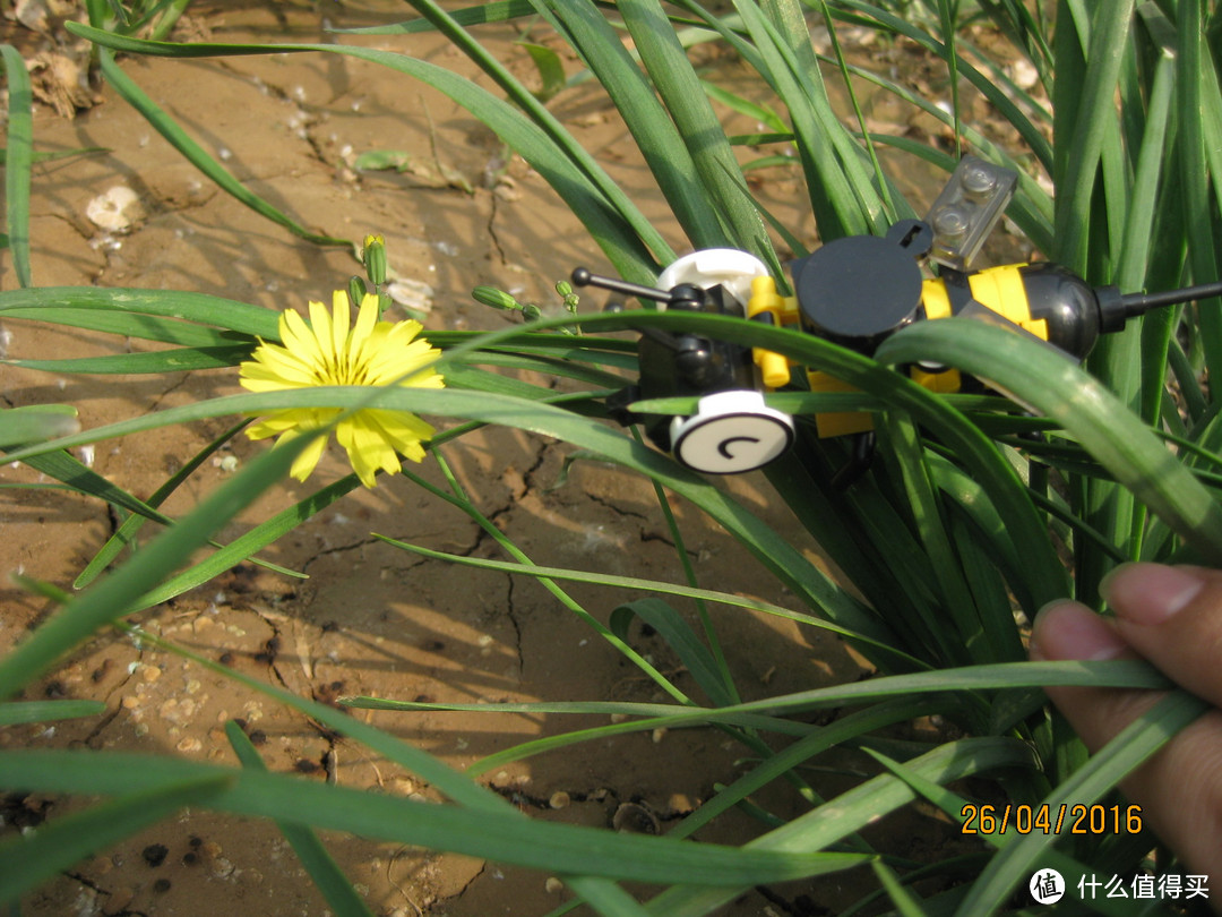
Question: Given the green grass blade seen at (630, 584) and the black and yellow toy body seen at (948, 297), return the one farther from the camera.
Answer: The green grass blade

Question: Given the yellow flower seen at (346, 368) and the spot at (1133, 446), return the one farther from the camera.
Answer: The yellow flower seen at (346, 368)

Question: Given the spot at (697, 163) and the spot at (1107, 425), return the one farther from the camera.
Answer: The spot at (697, 163)

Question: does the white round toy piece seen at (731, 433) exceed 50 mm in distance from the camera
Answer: Yes

